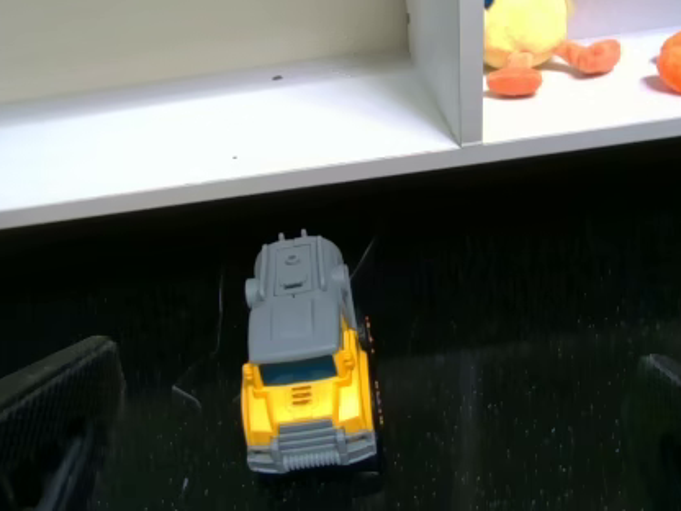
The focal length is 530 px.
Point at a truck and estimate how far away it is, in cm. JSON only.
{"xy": [306, 364], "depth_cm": 22.4}
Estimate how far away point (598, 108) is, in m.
0.34
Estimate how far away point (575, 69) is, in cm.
39.3
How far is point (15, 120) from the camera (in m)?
0.42
